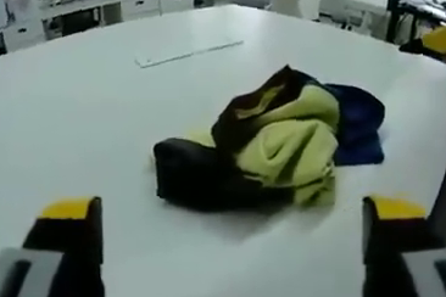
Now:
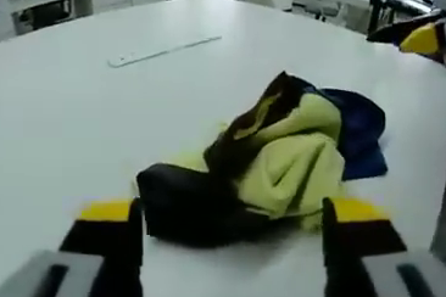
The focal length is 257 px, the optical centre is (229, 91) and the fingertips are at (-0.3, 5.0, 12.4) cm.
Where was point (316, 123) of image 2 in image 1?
[314, 110]
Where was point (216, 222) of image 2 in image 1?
[218, 187]
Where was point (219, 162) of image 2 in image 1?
[222, 137]
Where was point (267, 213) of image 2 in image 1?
[260, 179]
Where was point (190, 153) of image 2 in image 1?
[200, 130]
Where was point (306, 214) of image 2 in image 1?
[298, 187]
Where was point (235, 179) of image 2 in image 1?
[236, 152]
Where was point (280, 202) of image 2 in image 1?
[272, 170]
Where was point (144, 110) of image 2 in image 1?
[166, 102]
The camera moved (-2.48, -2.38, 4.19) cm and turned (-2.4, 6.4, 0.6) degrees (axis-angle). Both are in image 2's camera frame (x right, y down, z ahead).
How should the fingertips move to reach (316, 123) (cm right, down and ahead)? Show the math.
Match in image 1: (314, 110)
Lens distortion: small
Corrected for the turn = (314, 110) rotated by (2.4, -6.4, -0.6) degrees = (283, 98)
Disparity in x = 283 - 316 = -33 px
Pixels from centre = 283 - 229 = 54 px
Depth = (focal length * move right - pixels from centre * move ahead) / disparity = (257 * (-2.48) - 54 * 4.19) / (-33) = (-637.36 - 226.26) / (-33) = -863.62 / (-33) = 26.2 cm
Right of the camera ~ 9.3 cm
Down from the camera ~ 3.4 cm
From the fingertips = (right, down, depth) - fingertips = (9.3, 3.4, 26.2) - (-0.3, 5.0, 12.4) = (9.6, -1.6, 13.8) cm
Is that point where the fingertips would close? no
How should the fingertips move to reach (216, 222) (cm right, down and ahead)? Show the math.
Match in image 1: (218, 187)
Lens distortion: too large to triangulate
Depth ~ 18.0 cm
Right of the camera ~ -1.0 cm
Down from the camera ~ 10.1 cm
From the fingertips = (right, down, depth) - fingertips = (-1.0, 10.1, 18.0) - (-0.3, 5.0, 12.4) = (-0.7, 5.1, 5.6) cm
Is that point where the fingertips would close? no
